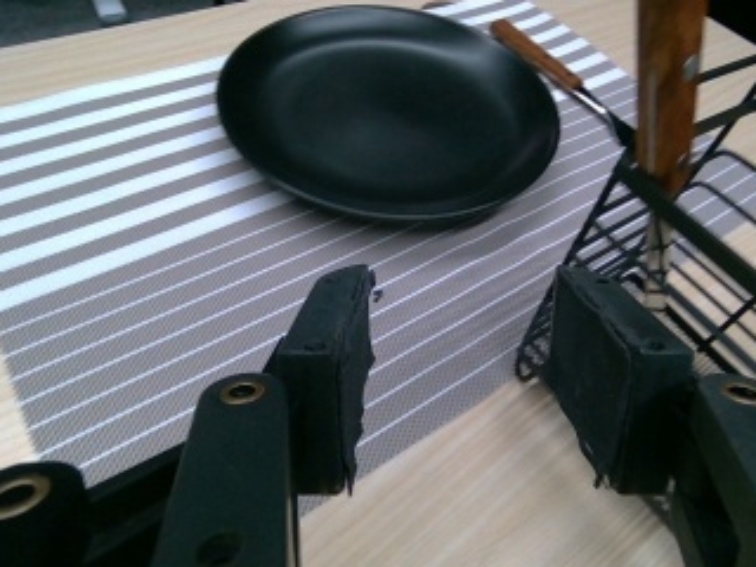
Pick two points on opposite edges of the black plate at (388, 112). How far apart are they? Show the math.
True size ≈ 20.5 cm
Opposite edges: (220, 113), (556, 113)
Size in the image = 556 - 220 = 336 px
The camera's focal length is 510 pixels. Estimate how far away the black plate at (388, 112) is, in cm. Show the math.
Depth = focal length · true size / size in the image = 510 · 20.5 / 336 = 31.1 cm
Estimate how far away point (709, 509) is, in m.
0.068
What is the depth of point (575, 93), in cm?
38.2
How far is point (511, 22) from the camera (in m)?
0.422
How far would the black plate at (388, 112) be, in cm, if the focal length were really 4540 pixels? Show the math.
Depth = focal length · true size / size in the image = 4540 · 20.5 / 336 = 277.0 cm
